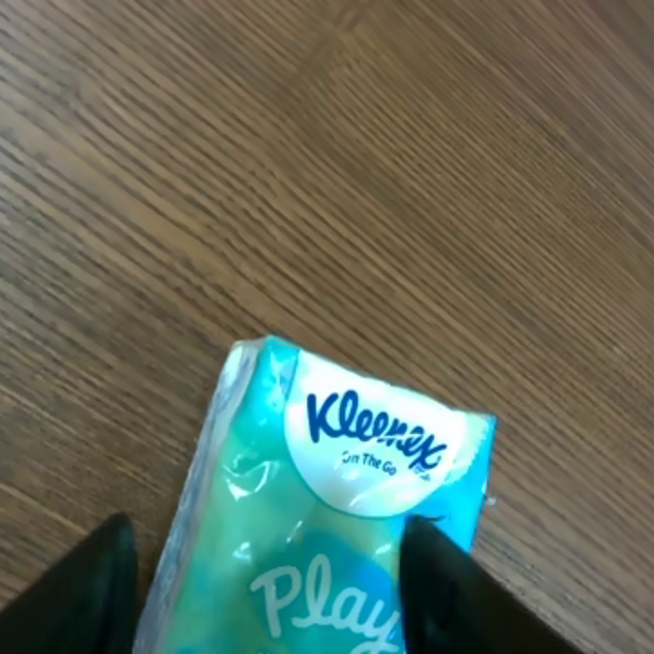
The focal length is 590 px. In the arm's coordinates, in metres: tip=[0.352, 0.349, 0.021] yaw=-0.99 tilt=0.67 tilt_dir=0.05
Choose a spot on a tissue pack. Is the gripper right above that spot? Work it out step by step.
Tissue pack: at (351, 451)
Spot straight below the gripper: (267, 542)
Gap right in the image ≈ 0.013 m
Gap up in the image ≈ 0.014 m
Image right, in the arm's axes = (cos(yaw), sin(yaw)) = (cos(-0.99), sin(-0.99)) = (0.549, -0.836)
Image up, in the arm's axes = (-sin(yaw), cos(yaw)) = (0.836, 0.549)
Move = gap right × image right + gap up × image up = 0.013 × (0.549, -0.836) + 0.014 × (0.836, 0.549) = (0.019, -0.003) m
Target = tip + move = (0.352, 0.349) + (0.019, -0.003) = (0.371, 0.346) m
Length of the move = √(0.019² + (-0.003)²) = 0.019 m
Lined up (within 0.02 m)? 0.019 < 0.02, so yes
